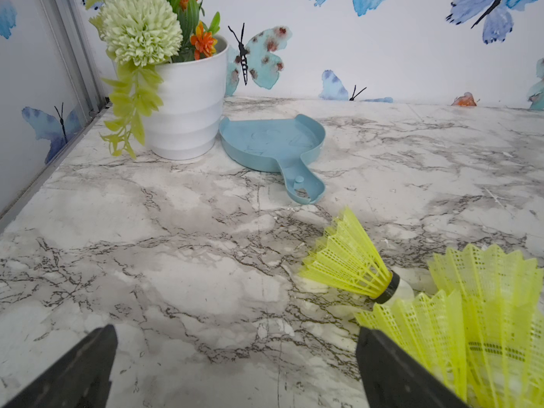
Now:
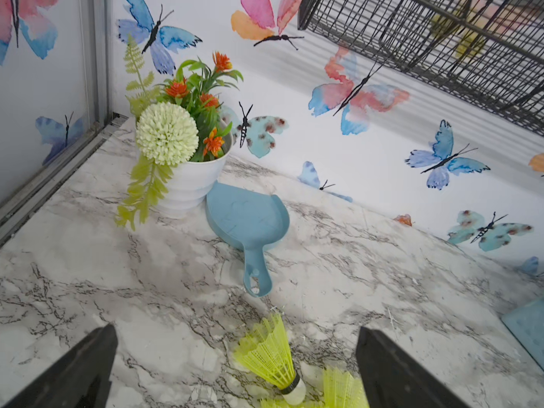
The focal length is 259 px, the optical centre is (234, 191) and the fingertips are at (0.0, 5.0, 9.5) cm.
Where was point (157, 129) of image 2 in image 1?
[123, 14]
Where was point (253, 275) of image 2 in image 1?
[297, 187]
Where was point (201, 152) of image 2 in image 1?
[191, 54]
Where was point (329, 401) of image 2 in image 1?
[453, 286]
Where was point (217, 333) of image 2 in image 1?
[271, 259]
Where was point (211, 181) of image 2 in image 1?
[216, 98]
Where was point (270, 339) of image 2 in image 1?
[342, 228]
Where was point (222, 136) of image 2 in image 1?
[212, 34]
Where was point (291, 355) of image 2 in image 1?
[378, 253]
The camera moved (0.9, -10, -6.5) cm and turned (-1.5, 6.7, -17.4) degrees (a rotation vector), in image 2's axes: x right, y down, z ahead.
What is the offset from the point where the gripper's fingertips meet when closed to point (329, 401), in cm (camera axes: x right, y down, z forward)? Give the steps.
Same point in image 1: (453, 286)
Lens distortion: small, but non-square pixels can throw off triangulation
Depth ≈ 26.5 cm
Right of the camera ≈ 9.7 cm
Down from the camera ≈ 20.1 cm
From the fingertips = (right, down, depth) − fingertips = (9.7, 20.1, 26.5) − (0.0, 5.0, 9.5) = (9.7, 15.1, 17.0) cm
Would the fingertips close on that exact spot? no
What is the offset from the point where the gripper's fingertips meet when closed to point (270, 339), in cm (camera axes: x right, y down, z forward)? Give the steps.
Same point in image 1: (342, 228)
Lens distortion: small, but non-square pixels can throw off triangulation
Depth ≈ 26.3 cm
Right of the camera ≈ 3.7 cm
Down from the camera ≈ 14.0 cm
From the fingertips = (right, down, depth) − fingertips = (3.7, 14.0, 26.3) − (0.0, 5.0, 9.5) = (3.7, 9.0, 16.8) cm
Would the fingertips close on that exact spot? no
